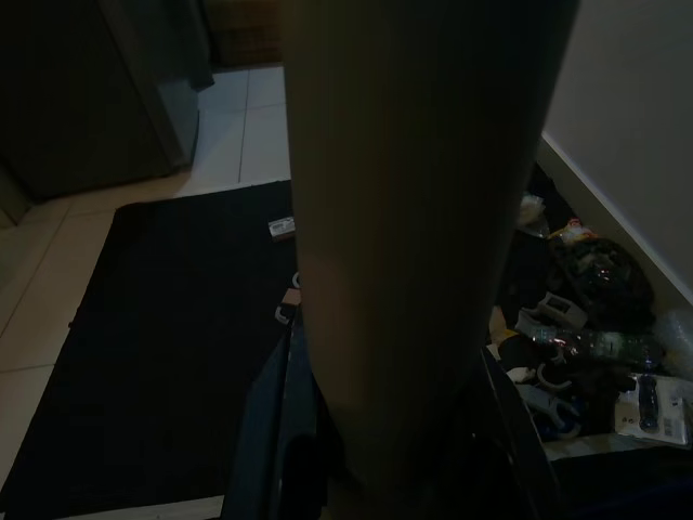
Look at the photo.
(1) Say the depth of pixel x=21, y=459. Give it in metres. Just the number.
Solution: 0.739
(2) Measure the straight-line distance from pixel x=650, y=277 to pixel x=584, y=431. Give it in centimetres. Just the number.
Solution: 33.4
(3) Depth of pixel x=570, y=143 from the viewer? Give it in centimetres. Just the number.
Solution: 102.2
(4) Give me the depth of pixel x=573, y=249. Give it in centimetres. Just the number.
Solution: 88.5
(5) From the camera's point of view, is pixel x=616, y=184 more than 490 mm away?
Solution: Yes.
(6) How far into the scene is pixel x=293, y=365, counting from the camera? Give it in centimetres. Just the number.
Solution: 7.3
